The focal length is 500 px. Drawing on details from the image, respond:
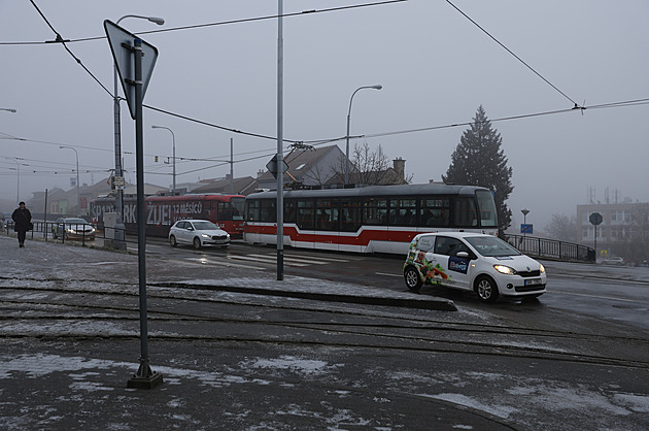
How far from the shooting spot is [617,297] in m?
11.3

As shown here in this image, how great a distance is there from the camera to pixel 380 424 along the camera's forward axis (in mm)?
3719

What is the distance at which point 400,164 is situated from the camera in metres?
48.7

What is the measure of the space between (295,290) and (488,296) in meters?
3.98

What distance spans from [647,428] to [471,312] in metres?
5.01

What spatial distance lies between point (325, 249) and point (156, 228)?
54.1 ft

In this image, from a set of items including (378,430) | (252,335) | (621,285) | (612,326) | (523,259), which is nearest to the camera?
(378,430)

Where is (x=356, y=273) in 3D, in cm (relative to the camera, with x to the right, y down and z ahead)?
(98, 176, 1521)

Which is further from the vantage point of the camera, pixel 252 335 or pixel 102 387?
pixel 252 335

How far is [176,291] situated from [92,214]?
37976 millimetres

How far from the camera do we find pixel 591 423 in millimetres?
3988

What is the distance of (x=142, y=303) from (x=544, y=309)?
8004mm

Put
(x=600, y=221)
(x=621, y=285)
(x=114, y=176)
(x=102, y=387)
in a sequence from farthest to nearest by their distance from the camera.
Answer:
(x=600, y=221) → (x=114, y=176) → (x=621, y=285) → (x=102, y=387)

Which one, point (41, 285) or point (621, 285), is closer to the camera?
point (41, 285)

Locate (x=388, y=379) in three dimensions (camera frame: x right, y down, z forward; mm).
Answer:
(640, 1632, 4984)

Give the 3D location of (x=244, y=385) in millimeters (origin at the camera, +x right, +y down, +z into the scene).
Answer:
(-726, 1542, 4566)

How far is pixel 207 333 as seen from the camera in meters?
6.86

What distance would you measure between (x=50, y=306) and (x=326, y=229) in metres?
15.6

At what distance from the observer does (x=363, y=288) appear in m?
11.0

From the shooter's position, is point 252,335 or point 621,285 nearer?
point 252,335

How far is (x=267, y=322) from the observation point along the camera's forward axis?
7695 mm

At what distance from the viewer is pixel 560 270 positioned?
17859mm

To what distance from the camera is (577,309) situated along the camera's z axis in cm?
971
